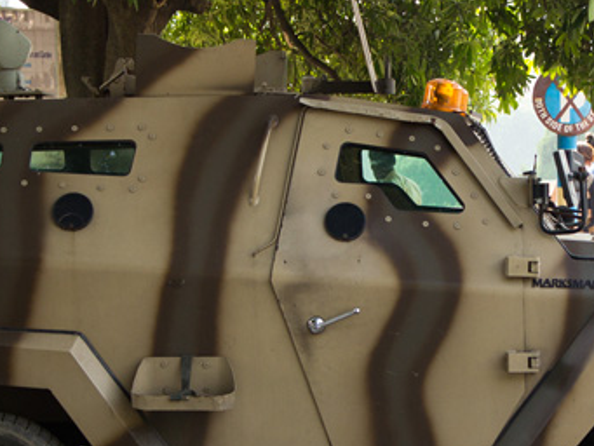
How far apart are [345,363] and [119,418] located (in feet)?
3.13

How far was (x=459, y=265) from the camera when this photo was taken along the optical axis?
604 centimetres

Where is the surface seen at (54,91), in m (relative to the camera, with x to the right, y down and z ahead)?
(-2.45, -1.33, 14.63)

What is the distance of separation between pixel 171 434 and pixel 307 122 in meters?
1.42

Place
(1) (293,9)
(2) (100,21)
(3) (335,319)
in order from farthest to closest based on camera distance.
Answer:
(1) (293,9), (2) (100,21), (3) (335,319)

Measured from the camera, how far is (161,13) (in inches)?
409

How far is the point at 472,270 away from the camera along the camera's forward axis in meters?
6.04

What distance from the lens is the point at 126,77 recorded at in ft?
21.0

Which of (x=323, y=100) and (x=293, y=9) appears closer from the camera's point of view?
(x=323, y=100)

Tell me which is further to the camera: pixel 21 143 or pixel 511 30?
pixel 511 30

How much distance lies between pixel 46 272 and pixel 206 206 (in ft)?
2.36

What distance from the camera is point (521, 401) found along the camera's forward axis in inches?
238

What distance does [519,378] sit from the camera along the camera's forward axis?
6037mm

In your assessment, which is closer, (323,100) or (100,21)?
(323,100)

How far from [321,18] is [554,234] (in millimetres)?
7900

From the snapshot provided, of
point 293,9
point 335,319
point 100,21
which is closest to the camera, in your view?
point 335,319

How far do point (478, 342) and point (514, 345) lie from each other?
15 cm

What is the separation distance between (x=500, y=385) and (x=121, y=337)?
1590 millimetres

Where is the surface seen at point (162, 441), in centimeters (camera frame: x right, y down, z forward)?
(-56, 90, 605)

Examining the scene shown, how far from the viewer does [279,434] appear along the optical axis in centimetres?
603

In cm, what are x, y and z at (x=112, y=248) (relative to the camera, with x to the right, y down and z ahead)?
(-77, 10, 606)

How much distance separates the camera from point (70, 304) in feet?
19.8

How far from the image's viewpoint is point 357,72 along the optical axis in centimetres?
1379
